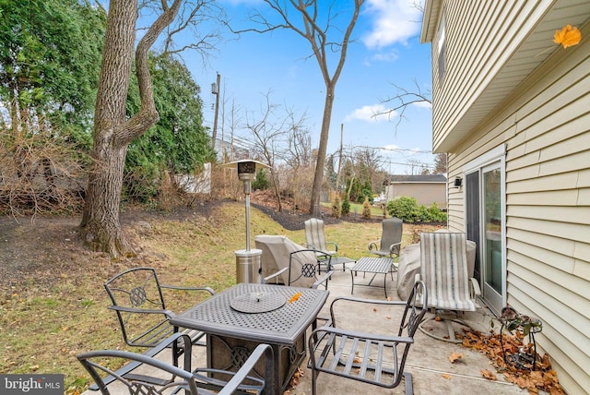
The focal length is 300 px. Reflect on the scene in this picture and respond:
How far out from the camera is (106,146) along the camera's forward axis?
208 inches

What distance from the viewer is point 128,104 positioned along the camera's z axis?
24.8 feet

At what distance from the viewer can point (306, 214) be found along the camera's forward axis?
1338 centimetres

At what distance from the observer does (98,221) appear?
5.27m

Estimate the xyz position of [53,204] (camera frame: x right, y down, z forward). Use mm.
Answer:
(-4822, 138, 5910)

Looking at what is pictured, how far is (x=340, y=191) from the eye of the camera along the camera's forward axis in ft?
56.8

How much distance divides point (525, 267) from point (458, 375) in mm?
1328

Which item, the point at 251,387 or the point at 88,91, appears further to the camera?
the point at 88,91

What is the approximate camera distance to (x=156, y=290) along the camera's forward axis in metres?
4.63

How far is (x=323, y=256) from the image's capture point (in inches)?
253

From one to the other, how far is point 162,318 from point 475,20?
527cm

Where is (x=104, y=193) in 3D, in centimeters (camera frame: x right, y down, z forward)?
(-342, -7, 533)

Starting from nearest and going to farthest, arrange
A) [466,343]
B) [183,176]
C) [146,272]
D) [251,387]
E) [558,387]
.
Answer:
[251,387]
[558,387]
[466,343]
[146,272]
[183,176]

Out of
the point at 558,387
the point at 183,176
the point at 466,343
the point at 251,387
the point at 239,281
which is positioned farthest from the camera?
the point at 183,176

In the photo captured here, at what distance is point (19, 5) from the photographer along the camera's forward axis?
528cm

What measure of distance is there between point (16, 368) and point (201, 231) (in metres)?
5.85

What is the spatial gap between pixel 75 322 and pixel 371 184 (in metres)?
21.0

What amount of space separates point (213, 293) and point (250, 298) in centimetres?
42

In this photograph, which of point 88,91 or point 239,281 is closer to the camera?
point 239,281

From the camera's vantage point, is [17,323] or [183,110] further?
[183,110]

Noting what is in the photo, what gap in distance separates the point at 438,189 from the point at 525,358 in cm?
2324

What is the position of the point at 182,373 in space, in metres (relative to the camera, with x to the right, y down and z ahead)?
(-0.43, 0.68, 1.14)

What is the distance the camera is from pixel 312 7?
1236 cm
